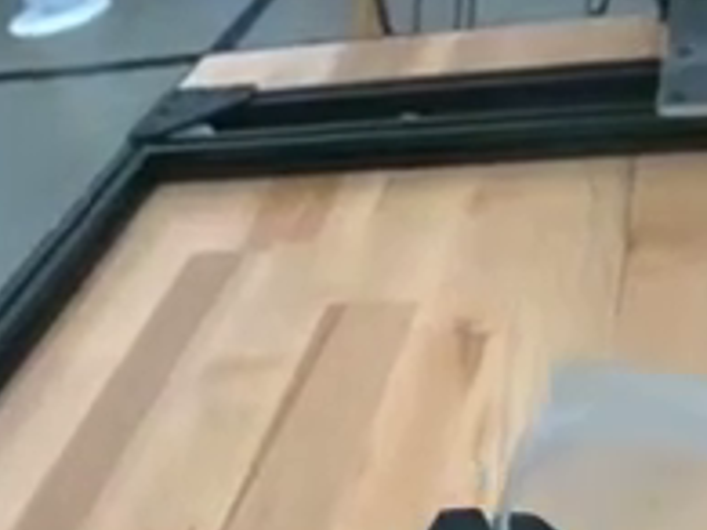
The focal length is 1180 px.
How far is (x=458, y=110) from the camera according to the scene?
0.65 m

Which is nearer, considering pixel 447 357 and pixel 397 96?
pixel 447 357

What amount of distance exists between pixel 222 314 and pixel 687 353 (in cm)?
21.3

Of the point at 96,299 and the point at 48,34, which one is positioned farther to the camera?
the point at 48,34

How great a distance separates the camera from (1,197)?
2.50 meters

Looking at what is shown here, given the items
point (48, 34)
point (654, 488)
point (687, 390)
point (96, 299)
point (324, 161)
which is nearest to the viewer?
point (654, 488)

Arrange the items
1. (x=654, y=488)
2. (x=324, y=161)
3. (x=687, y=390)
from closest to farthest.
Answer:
1. (x=654, y=488)
2. (x=687, y=390)
3. (x=324, y=161)

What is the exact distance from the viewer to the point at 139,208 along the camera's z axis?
657 millimetres

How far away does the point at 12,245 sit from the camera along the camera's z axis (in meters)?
2.30

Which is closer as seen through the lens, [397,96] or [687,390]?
[687,390]

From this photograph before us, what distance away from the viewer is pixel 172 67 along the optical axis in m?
2.94

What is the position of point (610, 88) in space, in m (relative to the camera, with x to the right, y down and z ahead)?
(0.136, -0.092, 0.628)

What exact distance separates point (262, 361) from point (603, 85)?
0.820ft

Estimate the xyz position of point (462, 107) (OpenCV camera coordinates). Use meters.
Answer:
(0.060, -0.086, 0.658)

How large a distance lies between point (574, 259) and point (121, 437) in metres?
0.21

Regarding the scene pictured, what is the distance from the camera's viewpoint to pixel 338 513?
1.369ft

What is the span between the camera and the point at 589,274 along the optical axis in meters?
0.51

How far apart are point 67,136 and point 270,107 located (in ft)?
6.89

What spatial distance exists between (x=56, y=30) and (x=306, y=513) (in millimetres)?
3120

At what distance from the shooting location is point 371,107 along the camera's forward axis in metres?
0.68

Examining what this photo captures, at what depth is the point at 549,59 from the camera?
2.278ft

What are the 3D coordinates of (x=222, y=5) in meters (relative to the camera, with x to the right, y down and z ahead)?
(-0.348, -0.689, 3.243)

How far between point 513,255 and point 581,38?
22.5cm
